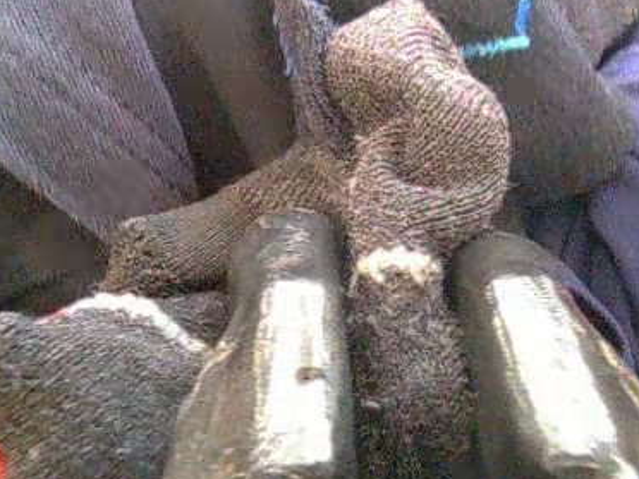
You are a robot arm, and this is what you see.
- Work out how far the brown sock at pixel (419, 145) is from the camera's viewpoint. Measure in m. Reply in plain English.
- It's 0.091 metres away.
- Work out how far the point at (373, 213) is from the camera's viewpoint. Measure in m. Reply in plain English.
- It's 0.089 metres away.
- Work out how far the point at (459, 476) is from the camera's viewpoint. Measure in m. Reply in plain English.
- It's 0.075 metres away.
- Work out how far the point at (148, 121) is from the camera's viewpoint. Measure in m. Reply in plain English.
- It's 0.112 metres away.
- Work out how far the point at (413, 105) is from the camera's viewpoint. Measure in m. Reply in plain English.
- It's 0.091 metres away.
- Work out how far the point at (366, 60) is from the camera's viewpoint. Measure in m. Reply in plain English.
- It's 0.095 metres away.
